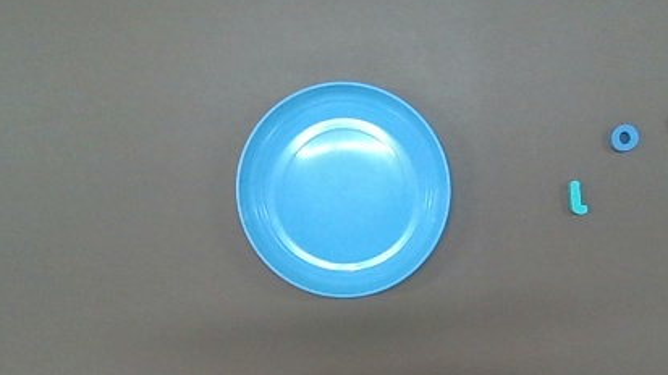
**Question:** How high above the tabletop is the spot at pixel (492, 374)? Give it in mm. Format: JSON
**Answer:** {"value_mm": 0}

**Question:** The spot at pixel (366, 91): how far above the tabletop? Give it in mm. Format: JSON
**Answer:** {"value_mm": 20}

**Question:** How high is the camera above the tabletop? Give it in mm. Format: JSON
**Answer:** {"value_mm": 605}

